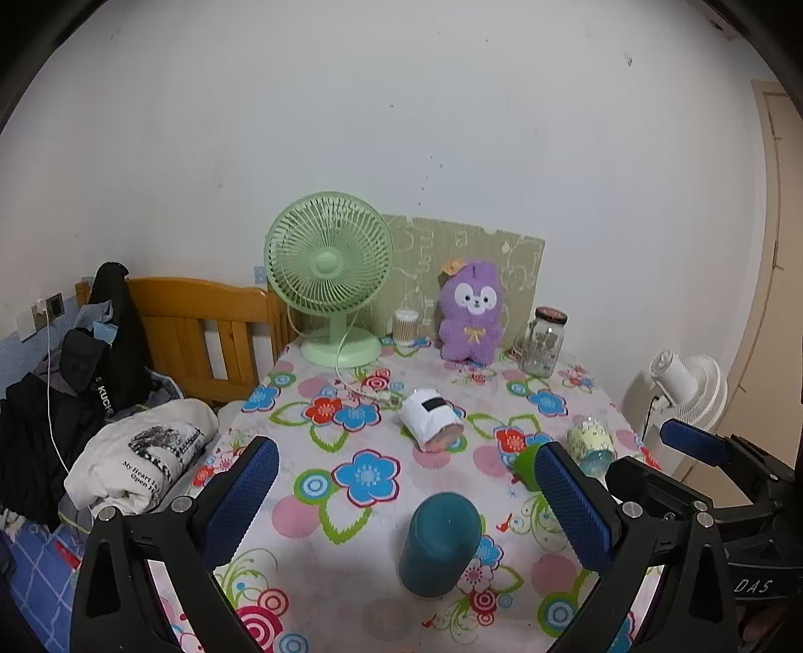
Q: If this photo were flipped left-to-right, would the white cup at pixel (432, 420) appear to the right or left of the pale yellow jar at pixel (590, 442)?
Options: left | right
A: right
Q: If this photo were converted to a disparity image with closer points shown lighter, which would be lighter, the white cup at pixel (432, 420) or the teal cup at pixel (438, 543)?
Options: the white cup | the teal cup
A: the teal cup
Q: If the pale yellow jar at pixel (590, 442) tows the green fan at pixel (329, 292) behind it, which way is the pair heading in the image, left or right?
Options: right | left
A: right
